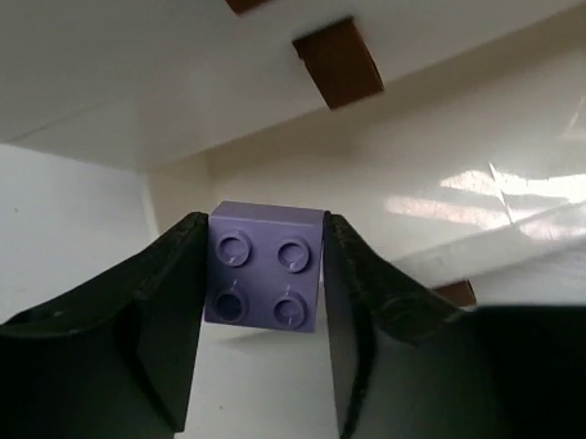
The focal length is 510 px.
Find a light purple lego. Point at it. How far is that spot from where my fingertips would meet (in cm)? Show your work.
Where the fingertips would meet: at (265, 224), depth ≈ 14.9 cm
Light purple lego: at (262, 247), depth ≈ 13.7 cm
Ahead = object depth - fingertip depth = 13.7 - 14.9 = -1.2 cm
Right of the fingertips ≈ 0.0 cm
Down from the fingertips ≈ 0.5 cm
Straight-line distance = √(ahead² + right² + down²) = √((-1.2)² + 0.0² + 0.5²) = 1.3 cm
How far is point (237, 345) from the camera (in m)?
0.296
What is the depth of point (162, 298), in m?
0.091
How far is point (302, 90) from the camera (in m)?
0.196
